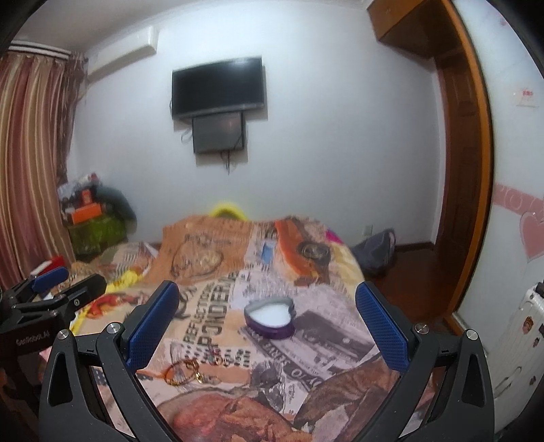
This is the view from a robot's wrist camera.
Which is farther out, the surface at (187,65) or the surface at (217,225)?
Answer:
the surface at (187,65)
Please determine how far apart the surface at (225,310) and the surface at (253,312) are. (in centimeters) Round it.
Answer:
approximately 7 cm
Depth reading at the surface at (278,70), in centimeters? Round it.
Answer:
approximately 130 cm
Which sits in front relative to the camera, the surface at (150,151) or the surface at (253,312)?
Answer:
the surface at (253,312)
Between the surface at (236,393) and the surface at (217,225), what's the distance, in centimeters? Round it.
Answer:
approximately 81 cm
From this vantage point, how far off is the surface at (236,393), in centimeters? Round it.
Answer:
approximately 22 cm
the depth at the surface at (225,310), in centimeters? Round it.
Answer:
approximately 43 cm
